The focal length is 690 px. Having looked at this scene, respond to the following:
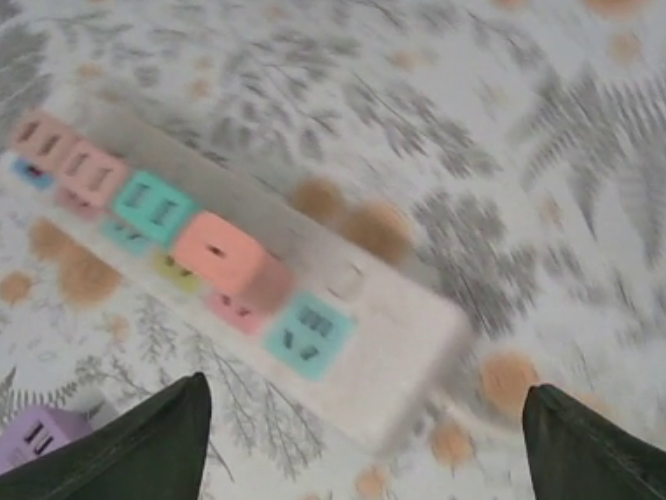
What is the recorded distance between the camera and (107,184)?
0.339m

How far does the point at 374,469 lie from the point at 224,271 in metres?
0.118

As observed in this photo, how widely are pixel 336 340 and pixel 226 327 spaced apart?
58mm

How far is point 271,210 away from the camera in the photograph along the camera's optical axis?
35.9 centimetres

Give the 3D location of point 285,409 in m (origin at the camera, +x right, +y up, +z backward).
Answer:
(-0.024, -0.082, -0.349)

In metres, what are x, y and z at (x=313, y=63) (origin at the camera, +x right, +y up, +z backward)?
(-0.011, 0.111, -0.426)

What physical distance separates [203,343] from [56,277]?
0.376 ft

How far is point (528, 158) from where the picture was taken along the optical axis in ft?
1.176

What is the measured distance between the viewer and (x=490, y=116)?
0.375 m

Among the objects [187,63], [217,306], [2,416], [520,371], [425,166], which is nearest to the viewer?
[520,371]

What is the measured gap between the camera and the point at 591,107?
1.174 feet

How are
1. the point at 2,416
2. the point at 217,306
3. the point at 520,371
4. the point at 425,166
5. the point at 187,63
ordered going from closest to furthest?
the point at 520,371
the point at 217,306
the point at 425,166
the point at 2,416
the point at 187,63

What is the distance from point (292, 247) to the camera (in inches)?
13.69

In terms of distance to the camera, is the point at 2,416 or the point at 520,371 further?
the point at 2,416

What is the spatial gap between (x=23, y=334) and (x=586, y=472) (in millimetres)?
391

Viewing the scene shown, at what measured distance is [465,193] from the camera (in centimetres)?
36.2

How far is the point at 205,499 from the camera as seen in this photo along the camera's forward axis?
345mm

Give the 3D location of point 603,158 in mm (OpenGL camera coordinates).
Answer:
(138, 46, -345)

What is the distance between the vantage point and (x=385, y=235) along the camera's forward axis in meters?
0.368

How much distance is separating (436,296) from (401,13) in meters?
0.193

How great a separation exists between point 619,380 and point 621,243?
0.067 metres

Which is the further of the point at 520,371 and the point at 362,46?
the point at 362,46

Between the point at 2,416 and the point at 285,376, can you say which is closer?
the point at 285,376
